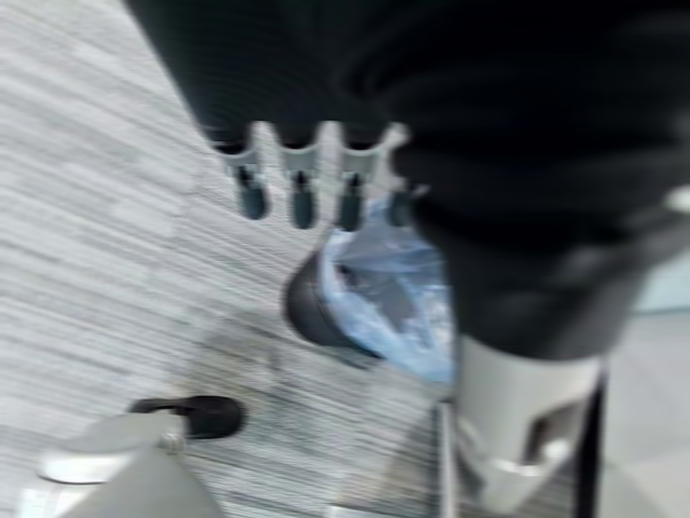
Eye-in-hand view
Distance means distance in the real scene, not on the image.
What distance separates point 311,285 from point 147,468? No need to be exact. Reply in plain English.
Around 30 cm.

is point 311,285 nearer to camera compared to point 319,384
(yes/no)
yes

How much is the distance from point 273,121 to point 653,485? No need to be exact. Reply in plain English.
Around 102 cm, point to point.

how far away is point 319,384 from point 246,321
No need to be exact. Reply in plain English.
That's roughly 18 cm.

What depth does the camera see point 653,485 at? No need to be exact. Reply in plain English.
70 cm from the camera.

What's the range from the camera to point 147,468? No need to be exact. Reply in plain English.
27 cm, roughly.

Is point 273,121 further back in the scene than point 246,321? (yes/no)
no

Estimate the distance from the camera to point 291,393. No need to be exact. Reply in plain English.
That's 61 cm.

